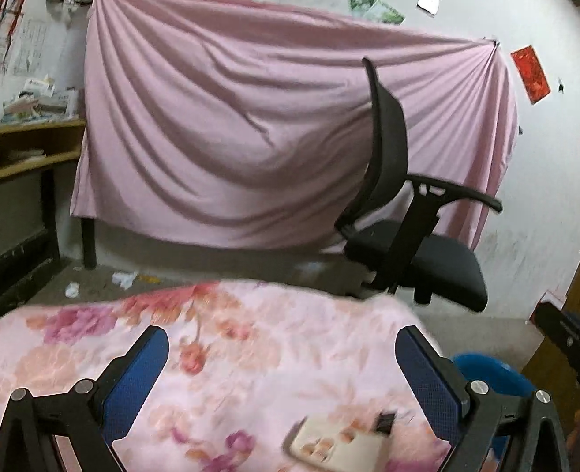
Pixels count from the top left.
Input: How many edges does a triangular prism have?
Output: Nine edges
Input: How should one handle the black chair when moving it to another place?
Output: It should be held firmly by a sturdy part of its frame and moved slowly so that it does not tip over.
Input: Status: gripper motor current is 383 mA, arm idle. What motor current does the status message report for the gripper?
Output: The reported gripper motor current is 383 mA.
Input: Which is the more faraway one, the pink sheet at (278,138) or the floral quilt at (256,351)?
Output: The pink sheet
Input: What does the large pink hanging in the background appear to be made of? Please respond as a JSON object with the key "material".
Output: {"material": "fabric"}
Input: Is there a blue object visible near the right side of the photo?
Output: Yes, a blue object is partly visible near the right side.
